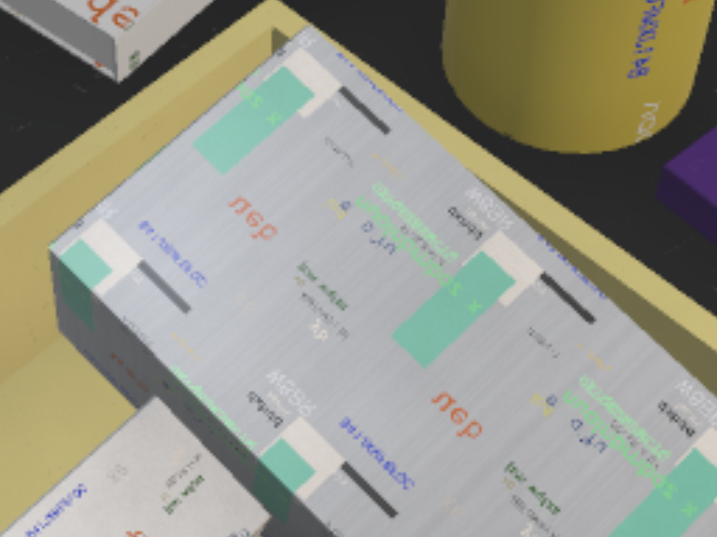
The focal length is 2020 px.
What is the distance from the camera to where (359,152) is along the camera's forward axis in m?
0.506

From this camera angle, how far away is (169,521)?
493 mm

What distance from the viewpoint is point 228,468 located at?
504mm

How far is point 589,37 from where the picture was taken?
629 mm

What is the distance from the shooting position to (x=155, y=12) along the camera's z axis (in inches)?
27.06

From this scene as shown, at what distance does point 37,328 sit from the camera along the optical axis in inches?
24.11

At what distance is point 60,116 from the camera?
0.683m
